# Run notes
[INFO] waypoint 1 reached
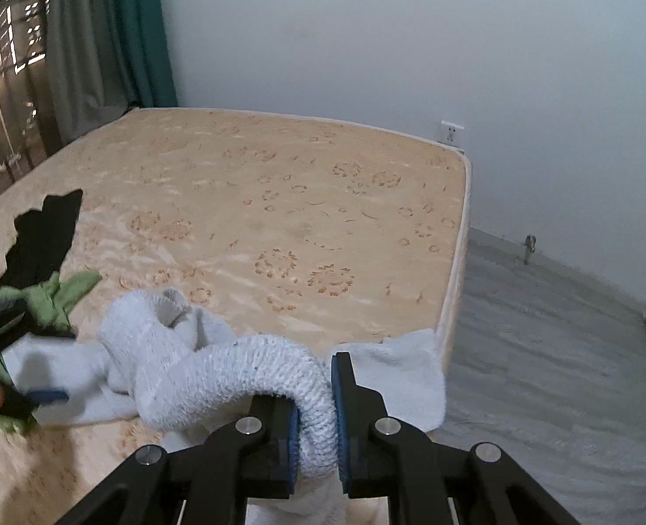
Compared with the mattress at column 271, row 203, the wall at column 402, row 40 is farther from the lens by 21.6 cm.
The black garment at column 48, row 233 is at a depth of 55.8 cm.
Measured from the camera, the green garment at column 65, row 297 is 42.0 cm away.
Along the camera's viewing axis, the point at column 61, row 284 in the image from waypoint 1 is 43.9 cm out.
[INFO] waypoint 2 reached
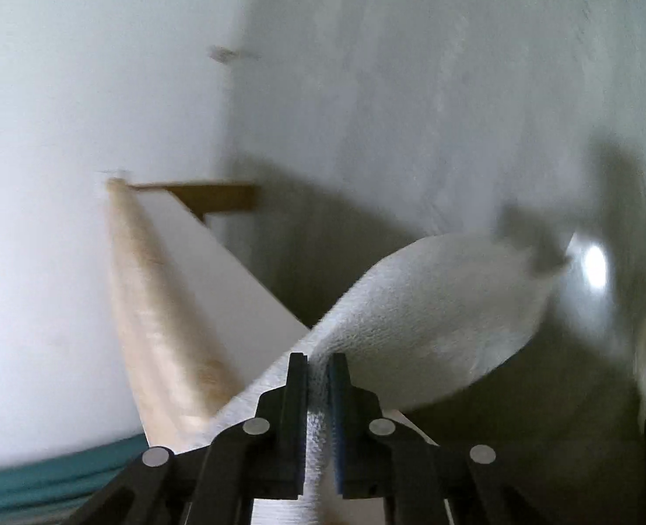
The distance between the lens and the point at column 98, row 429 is 111.9 cm.
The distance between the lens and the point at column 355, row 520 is 9.8 cm.
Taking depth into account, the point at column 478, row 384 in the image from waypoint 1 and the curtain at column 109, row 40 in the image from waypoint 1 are 188.0 cm apart.
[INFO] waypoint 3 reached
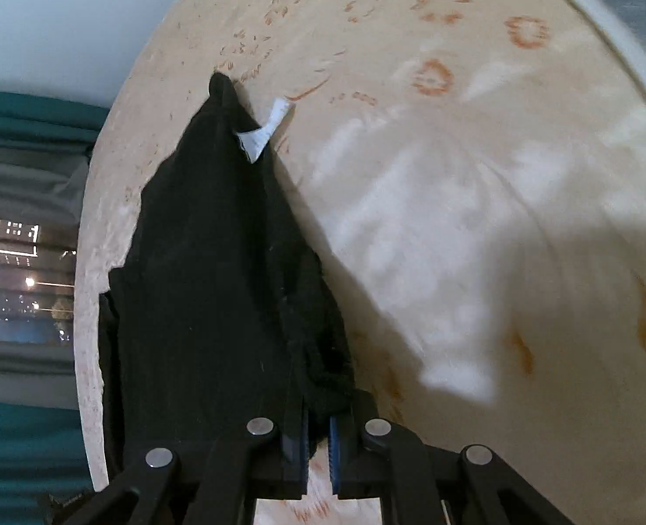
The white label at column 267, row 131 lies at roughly 17.5 cm from the camera.
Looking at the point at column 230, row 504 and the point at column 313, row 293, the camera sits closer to the point at column 230, row 504.
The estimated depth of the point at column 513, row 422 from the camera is 8.4 cm.
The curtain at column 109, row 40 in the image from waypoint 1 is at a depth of 94.1 cm.
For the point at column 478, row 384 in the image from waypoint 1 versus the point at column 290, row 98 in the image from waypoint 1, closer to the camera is the point at column 478, row 384 in the image from waypoint 1.
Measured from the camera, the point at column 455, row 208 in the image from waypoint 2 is 47.8 cm away.
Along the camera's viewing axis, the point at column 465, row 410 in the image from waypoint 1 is 73.1 cm out.
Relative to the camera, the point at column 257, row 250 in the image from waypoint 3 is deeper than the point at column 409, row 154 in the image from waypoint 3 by 2.2 cm.
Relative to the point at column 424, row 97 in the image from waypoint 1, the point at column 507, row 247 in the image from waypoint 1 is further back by 19.5 cm.
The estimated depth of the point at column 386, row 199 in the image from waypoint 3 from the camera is 13.1 cm.
